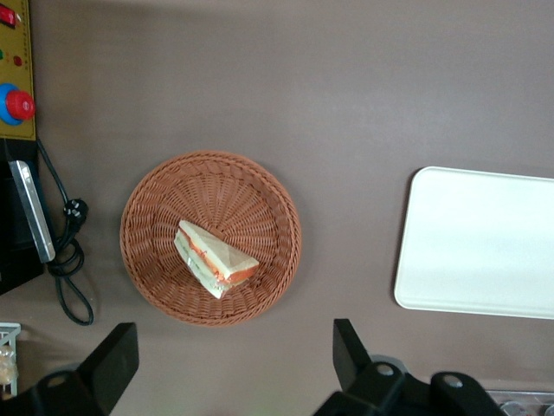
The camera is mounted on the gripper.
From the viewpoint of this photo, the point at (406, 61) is 56 centimeters away.
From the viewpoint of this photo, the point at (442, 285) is 63 centimeters away.
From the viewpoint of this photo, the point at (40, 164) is 56 centimeters away.
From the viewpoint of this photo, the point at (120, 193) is 58 centimeters away.
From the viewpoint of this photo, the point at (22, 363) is 63 centimeters away.
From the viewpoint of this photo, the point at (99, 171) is 58 centimeters away.
